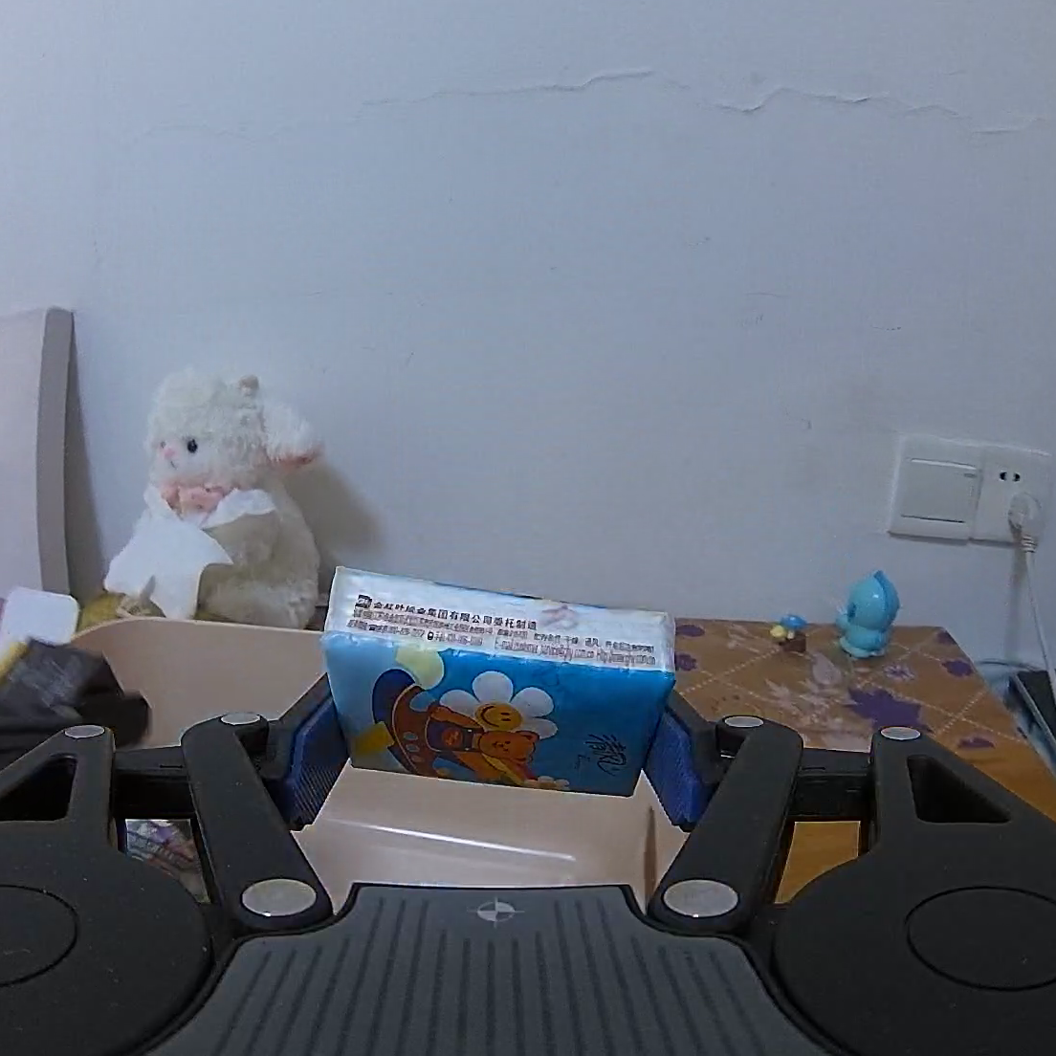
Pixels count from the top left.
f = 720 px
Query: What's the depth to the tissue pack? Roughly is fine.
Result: 109 mm
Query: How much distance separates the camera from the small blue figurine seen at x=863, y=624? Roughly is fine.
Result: 530 mm
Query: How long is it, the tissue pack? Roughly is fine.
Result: 54 mm
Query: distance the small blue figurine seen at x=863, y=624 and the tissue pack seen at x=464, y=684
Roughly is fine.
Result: 522 mm
